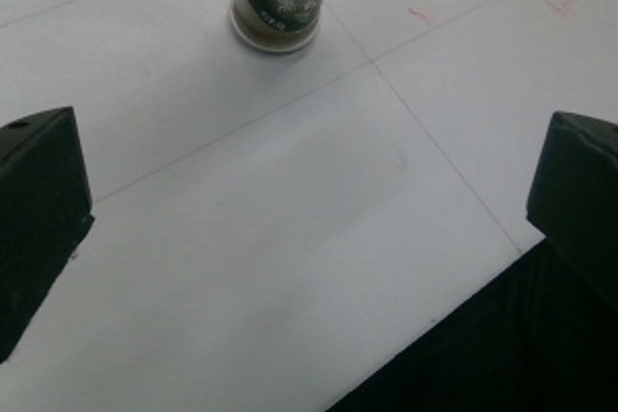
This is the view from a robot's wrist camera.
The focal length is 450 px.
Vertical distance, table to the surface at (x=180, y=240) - 0.0 cm
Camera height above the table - 16.3 cm
